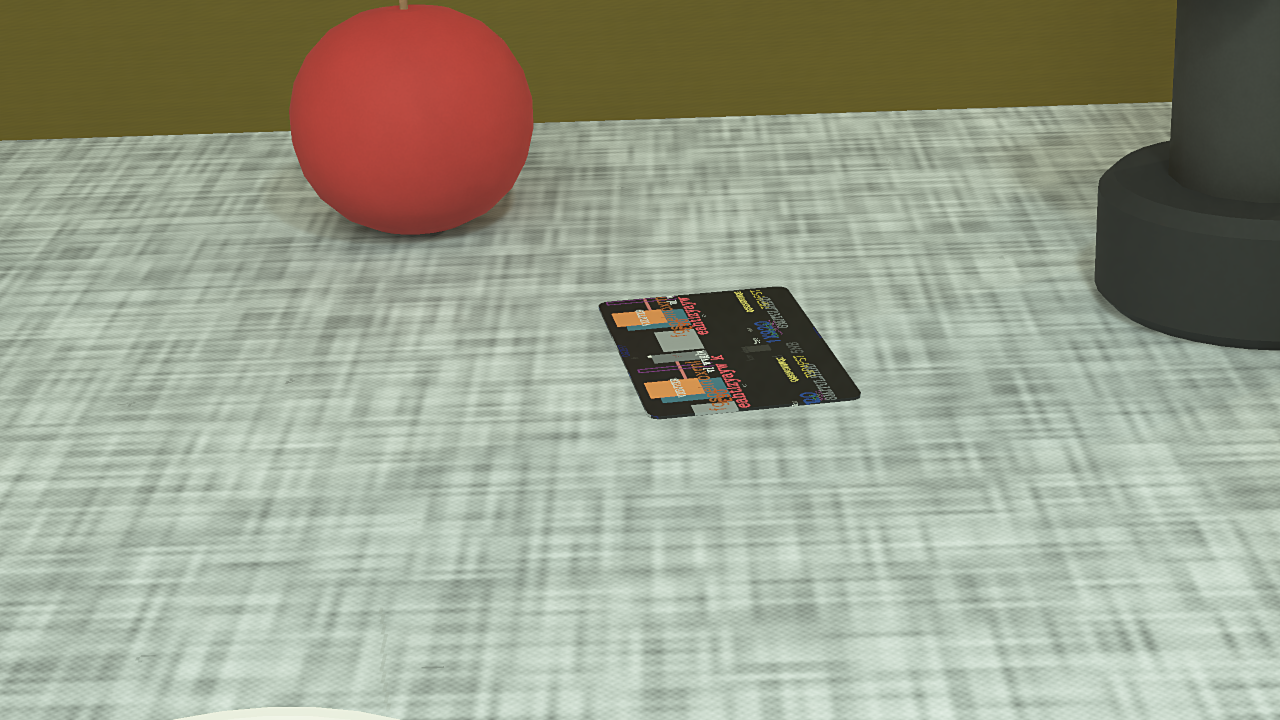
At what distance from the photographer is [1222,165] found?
1.924ft

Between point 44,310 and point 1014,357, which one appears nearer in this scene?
point 1014,357

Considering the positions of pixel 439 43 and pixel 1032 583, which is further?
pixel 439 43

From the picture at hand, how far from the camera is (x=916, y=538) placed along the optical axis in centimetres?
48.7

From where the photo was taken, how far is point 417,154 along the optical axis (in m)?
0.662

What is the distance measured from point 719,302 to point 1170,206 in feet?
0.412

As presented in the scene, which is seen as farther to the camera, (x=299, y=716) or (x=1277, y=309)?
(x=1277, y=309)

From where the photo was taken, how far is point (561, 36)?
3.634 feet

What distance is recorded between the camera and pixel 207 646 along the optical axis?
0.453 meters

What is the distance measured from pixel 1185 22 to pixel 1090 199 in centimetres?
12.6

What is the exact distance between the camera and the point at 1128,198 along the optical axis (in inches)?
23.48

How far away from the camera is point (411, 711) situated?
0.426 metres

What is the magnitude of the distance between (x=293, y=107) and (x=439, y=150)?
5.1cm

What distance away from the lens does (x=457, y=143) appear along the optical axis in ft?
2.180

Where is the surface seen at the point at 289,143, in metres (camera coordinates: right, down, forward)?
(-0.124, -0.077, 0.804)

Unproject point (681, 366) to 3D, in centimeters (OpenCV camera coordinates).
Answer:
(1.1, 0.2, 58.5)

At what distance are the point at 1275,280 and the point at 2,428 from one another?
1.054 feet
